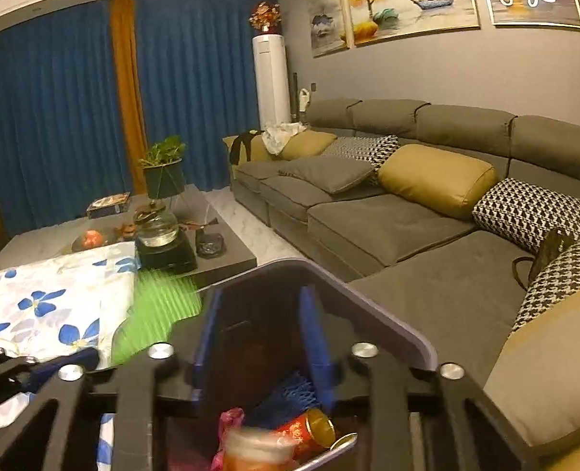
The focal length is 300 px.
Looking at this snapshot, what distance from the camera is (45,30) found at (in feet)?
5.888

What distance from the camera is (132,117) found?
2683 mm

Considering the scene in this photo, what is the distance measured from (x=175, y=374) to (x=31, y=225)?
3.752 meters

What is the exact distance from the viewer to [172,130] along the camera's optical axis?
2.958m

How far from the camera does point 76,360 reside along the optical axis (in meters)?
0.129

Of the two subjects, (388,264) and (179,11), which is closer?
(388,264)

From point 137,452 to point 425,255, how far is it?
3.402ft

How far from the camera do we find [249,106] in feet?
10.636

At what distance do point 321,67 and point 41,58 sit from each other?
3.054m

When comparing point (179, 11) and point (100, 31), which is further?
point (179, 11)

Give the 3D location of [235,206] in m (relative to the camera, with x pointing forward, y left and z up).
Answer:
(2.760, 0.509, 0.275)

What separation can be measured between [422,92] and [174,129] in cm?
252.6

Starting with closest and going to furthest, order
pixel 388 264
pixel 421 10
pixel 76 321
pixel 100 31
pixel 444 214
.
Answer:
pixel 76 321 → pixel 388 264 → pixel 444 214 → pixel 421 10 → pixel 100 31

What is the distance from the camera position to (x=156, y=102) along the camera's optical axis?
2.762 m

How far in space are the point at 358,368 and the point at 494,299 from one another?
0.842 m

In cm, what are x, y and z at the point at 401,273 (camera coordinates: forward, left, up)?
(87.3, -34.6, -11.7)

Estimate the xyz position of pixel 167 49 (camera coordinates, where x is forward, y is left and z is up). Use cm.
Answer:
(258.5, 128.5, 202.7)

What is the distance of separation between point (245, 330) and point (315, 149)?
2.027 meters

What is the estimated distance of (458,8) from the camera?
1.206 m

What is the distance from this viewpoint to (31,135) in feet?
7.105

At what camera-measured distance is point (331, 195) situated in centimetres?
160.6

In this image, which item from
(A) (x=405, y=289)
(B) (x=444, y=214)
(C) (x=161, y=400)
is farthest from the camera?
(B) (x=444, y=214)

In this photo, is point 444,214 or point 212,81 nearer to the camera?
point 444,214
